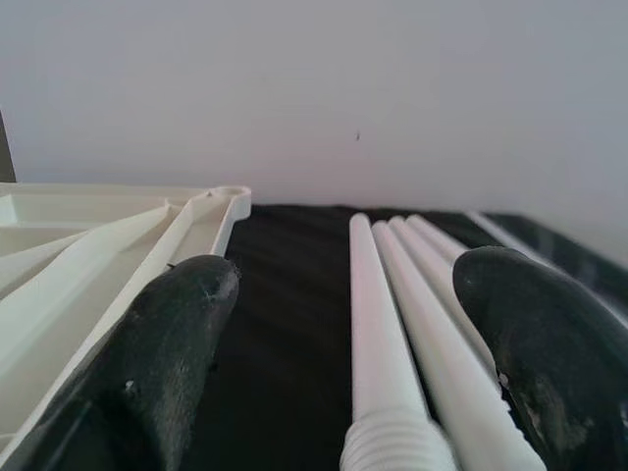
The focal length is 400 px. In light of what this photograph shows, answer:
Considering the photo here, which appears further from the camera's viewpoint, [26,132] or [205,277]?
[26,132]

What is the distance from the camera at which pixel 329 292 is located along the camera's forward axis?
1.239 feet

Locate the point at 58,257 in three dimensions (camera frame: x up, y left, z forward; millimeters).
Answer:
(-23, 215, 332)

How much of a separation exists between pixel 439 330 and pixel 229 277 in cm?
23.4

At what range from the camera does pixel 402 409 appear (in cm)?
19.7

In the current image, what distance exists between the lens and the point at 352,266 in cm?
42.0

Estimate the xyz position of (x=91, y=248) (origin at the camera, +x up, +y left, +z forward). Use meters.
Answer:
(-0.017, 0.207, 0.369)

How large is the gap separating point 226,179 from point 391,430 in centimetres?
48.0

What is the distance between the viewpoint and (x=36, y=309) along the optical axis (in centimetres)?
27.6

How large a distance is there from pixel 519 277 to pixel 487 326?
13 millimetres

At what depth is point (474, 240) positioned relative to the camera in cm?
56.0

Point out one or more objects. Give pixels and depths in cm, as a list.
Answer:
- legs (373, 304): 32.8 cm

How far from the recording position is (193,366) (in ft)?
0.23

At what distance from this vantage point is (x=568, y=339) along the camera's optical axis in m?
0.06

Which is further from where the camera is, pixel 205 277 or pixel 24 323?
pixel 24 323

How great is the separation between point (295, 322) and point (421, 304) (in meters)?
0.10

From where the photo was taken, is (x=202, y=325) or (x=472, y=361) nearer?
(x=202, y=325)

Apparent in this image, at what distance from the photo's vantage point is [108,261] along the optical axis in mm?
372
